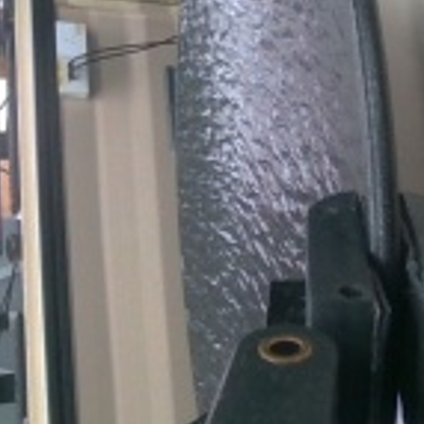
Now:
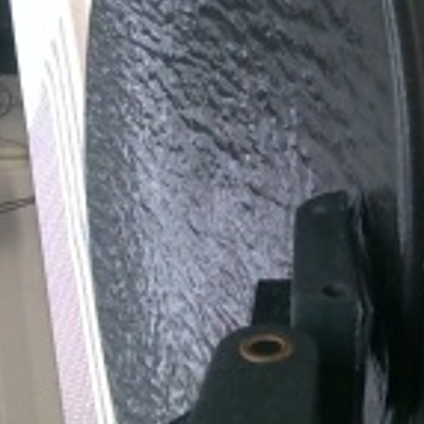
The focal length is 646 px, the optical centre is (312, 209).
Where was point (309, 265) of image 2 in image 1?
on the gripper
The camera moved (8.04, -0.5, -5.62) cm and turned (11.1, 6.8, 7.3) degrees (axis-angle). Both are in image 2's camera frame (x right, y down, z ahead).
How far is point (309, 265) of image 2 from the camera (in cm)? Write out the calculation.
In image 1: it moves with the camera, so can't triangulate
Depth ≈ 8.6 cm
